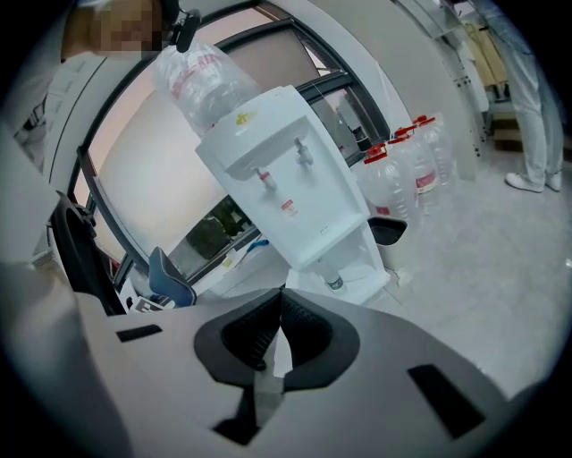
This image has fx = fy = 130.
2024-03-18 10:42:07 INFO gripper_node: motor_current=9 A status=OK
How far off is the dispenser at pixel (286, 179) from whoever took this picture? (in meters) about 0.347 m
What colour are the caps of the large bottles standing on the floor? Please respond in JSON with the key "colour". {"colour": "red"}
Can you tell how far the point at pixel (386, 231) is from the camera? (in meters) about 0.601 m
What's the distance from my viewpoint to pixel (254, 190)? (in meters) about 0.337 m
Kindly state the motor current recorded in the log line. The recorded motor current is 9 A.
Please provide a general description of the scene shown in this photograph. The photograph shows a tilted, wide-angle view of an indoor space with a water dispenser near a dark-framed window. Several large clear bottles stand on the pale floor beside it, and a person in light-coloured trousers and white shoes is partly visible at the right. The gripper occupies the lower part of the view.
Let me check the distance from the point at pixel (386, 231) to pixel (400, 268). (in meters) about 0.202 m
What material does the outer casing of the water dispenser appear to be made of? The outer casing appears to be made of plastic.
